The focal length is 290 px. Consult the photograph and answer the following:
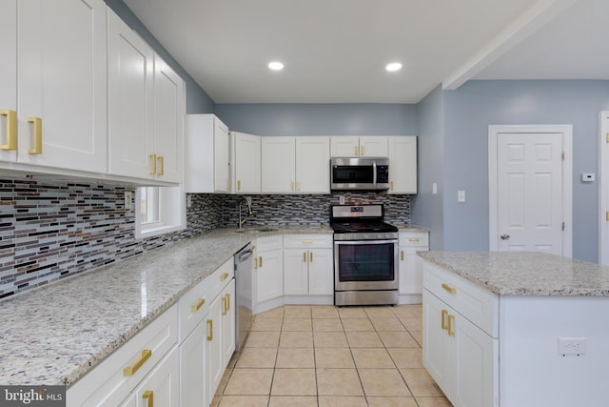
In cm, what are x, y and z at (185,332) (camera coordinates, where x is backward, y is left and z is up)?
(-126, 52, -56)

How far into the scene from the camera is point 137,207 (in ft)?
6.55

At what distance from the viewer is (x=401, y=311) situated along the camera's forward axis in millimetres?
3221

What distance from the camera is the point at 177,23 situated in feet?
6.61

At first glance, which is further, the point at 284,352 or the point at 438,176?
the point at 438,176

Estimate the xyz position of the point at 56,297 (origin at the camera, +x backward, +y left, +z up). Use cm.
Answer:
(-110, 95, -36)

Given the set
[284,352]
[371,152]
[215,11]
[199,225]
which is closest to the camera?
[215,11]

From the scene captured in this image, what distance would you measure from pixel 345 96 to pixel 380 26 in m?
1.44

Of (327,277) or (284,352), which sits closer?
(284,352)

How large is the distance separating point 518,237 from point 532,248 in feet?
0.61

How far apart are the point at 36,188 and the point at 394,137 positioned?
3.41 m

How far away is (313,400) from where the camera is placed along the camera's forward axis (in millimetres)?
1784

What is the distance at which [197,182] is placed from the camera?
2.64 m

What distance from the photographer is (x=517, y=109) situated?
10.0 ft

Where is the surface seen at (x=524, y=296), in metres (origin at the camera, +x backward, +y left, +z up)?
(-1.22, -0.93, -0.40)

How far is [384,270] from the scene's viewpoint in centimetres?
335

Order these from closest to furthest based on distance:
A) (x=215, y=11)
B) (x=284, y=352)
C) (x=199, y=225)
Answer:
(x=215, y=11) < (x=284, y=352) < (x=199, y=225)

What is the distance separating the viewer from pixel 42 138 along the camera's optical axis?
0.83m

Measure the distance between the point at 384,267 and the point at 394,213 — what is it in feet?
2.82

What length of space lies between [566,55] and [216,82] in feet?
10.9

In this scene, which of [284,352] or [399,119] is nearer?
[284,352]

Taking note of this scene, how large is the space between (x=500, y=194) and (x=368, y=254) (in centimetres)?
151

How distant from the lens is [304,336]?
2.61 metres
